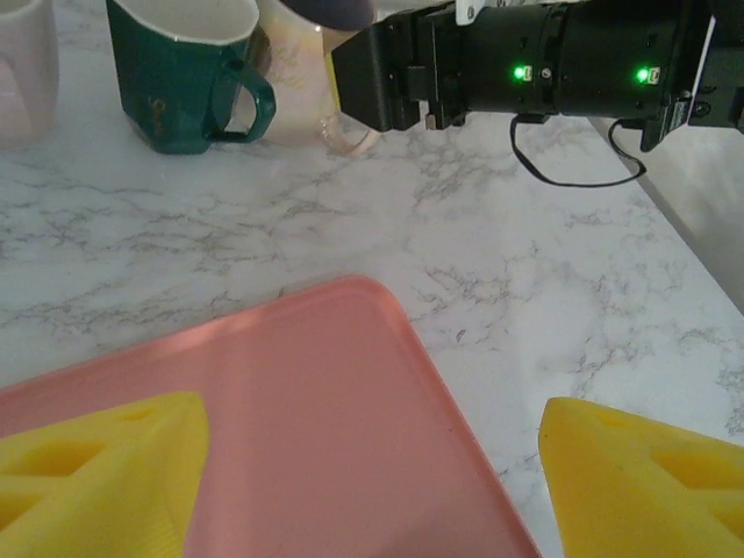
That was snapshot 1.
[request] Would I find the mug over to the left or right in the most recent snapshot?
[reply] left
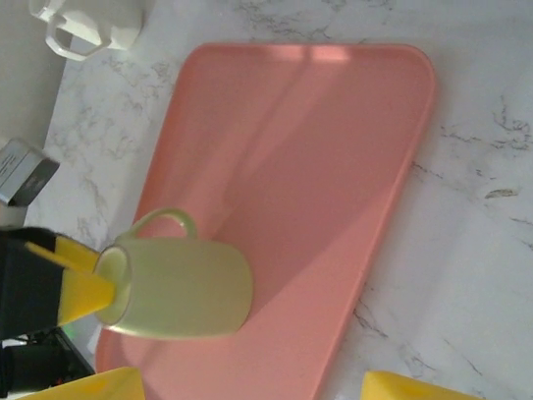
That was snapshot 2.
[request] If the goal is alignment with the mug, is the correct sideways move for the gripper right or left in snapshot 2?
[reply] left
